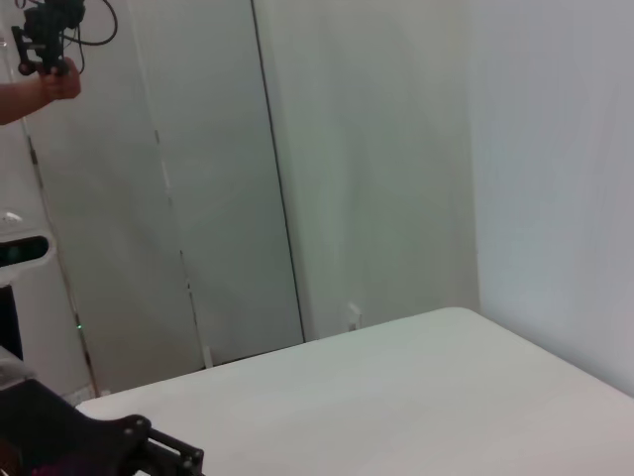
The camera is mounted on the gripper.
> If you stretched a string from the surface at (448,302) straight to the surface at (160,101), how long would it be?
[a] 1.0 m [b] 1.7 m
a
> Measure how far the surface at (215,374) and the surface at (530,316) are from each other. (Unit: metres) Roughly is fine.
0.4 m
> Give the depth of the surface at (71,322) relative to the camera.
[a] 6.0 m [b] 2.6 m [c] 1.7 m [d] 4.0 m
c
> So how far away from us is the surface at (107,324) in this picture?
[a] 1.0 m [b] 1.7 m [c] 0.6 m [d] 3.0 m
b
